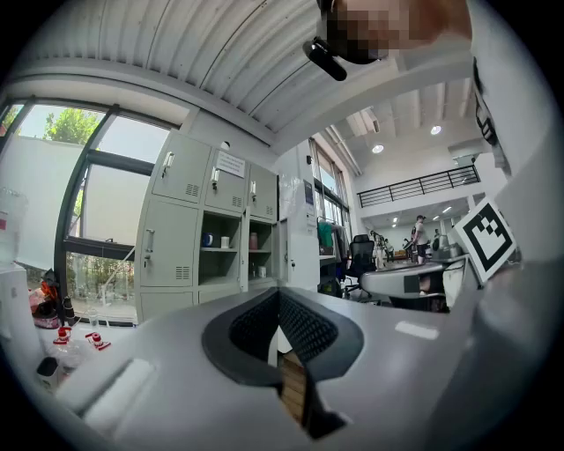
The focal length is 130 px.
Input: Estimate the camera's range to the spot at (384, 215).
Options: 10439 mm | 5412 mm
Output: 5412 mm
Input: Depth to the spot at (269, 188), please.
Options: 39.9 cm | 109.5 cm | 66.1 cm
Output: 109.5 cm
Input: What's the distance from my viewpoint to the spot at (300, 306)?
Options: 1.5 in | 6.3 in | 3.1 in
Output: 3.1 in
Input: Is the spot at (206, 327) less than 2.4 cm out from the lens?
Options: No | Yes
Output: No
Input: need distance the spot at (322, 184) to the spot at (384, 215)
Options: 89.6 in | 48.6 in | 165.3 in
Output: 165.3 in
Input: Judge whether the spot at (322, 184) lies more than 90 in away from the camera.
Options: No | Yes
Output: Yes
